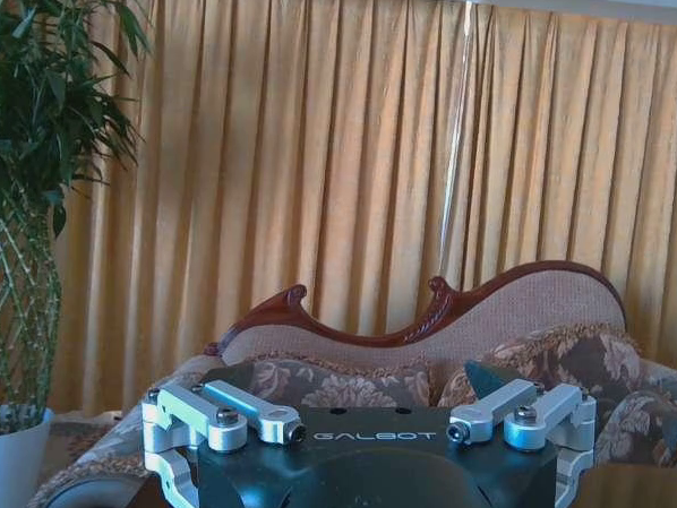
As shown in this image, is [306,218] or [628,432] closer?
[628,432]

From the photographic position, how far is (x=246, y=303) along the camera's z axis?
2280 mm

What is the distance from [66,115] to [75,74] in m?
0.195

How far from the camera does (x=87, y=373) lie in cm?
221.8

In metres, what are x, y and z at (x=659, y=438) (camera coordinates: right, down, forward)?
(0.874, 0.503, 1.190)

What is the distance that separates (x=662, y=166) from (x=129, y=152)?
8.893 ft

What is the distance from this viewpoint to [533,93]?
7.696ft

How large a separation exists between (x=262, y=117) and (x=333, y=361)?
1.304 metres

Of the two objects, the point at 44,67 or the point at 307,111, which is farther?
the point at 307,111

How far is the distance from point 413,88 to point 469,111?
308 mm

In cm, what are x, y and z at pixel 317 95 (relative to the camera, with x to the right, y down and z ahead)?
(-10.5, -79.7, 226.2)

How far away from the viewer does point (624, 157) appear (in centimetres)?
236.5

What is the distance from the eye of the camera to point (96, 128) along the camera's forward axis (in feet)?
5.439

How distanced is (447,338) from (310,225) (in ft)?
2.996

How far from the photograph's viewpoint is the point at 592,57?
2353 millimetres

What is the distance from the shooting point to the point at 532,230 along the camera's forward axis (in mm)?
2363

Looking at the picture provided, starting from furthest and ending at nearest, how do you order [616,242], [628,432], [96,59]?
[616,242], [96,59], [628,432]

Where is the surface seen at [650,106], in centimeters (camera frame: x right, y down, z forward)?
(166.0, -78.3, 237.4)

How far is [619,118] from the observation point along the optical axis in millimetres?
2361

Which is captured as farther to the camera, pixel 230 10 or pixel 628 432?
pixel 230 10

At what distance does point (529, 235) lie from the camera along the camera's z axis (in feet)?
7.755

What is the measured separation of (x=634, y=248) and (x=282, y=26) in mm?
2189

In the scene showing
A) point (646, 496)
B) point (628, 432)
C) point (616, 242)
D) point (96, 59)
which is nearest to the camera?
point (646, 496)
